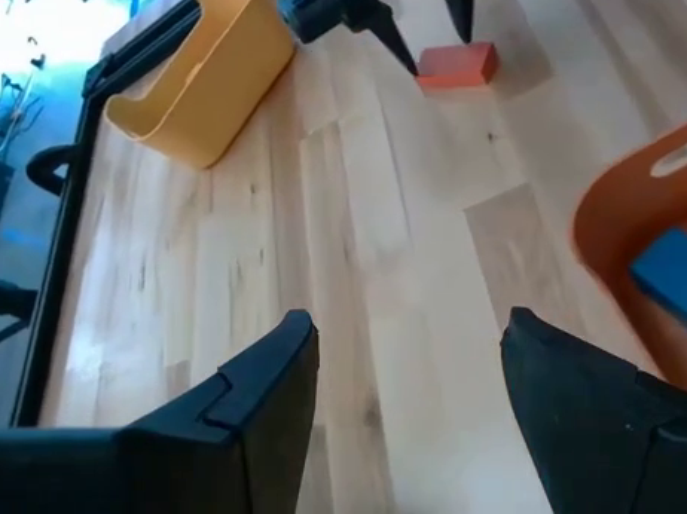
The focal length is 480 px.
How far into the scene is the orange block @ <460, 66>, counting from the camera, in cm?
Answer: That's 37.0cm.
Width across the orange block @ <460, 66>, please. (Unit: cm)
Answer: Approximately 3.4cm.
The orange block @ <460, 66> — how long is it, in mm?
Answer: Best guess, 60mm.
